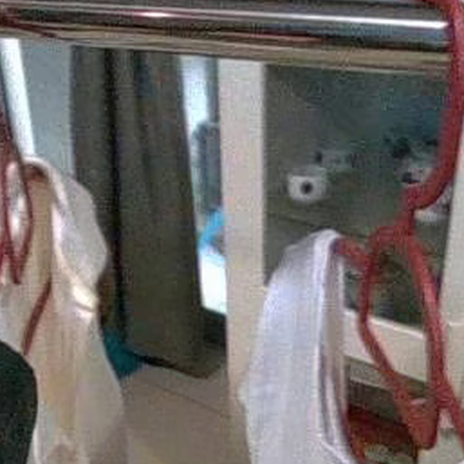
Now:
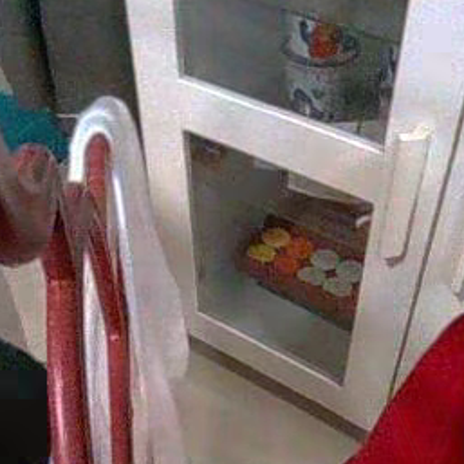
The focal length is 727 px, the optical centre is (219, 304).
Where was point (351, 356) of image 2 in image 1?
out of view
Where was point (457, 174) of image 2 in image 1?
out of view
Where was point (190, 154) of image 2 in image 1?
hidden
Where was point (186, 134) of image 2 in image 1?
hidden
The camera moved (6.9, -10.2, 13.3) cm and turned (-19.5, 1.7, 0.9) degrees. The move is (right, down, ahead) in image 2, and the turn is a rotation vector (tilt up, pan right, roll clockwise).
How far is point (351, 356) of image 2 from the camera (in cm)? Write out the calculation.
In image 1: out of view, so can't triangulate
Depth ~ 88.3 cm
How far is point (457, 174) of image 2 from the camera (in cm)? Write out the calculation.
In image 1: out of view, so can't triangulate
Depth ~ 62.9 cm
